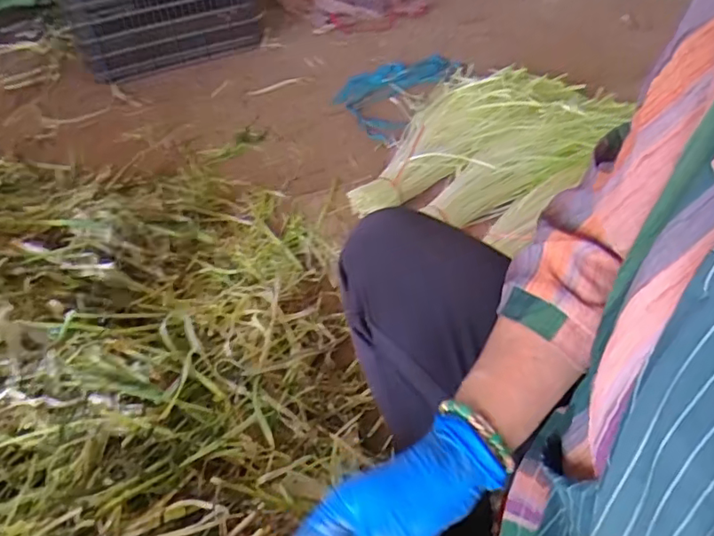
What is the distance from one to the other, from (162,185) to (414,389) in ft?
2.813

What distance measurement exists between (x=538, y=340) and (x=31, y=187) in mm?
1111

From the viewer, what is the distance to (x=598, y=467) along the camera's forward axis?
0.306 m

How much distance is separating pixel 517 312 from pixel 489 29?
1.572 meters

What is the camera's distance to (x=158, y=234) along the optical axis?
3.255 ft

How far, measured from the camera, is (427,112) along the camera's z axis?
1238mm

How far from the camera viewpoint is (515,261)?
40.4 centimetres

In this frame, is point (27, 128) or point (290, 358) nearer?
point (290, 358)

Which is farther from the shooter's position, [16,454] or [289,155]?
[289,155]

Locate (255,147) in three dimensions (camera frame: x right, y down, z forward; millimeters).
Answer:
(-233, -276, 1280)

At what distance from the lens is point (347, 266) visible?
1.690ft

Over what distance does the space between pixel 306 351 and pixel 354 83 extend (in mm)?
871

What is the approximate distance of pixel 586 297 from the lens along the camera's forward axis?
14.51 inches

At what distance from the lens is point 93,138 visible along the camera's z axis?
1306 mm

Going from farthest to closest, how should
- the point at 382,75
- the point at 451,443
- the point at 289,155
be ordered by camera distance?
the point at 382,75 → the point at 289,155 → the point at 451,443

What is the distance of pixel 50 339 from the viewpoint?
31.78 inches

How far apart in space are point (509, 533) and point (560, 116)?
915mm

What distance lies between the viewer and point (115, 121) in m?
1.331

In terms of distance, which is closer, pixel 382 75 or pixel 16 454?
pixel 16 454

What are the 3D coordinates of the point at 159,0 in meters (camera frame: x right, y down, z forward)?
(-0.501, -0.679, 1.415)

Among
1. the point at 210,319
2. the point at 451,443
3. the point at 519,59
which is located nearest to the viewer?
the point at 451,443

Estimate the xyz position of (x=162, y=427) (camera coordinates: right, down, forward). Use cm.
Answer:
(-24.3, 19.9, 69.7)

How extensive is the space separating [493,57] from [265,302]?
1150 millimetres
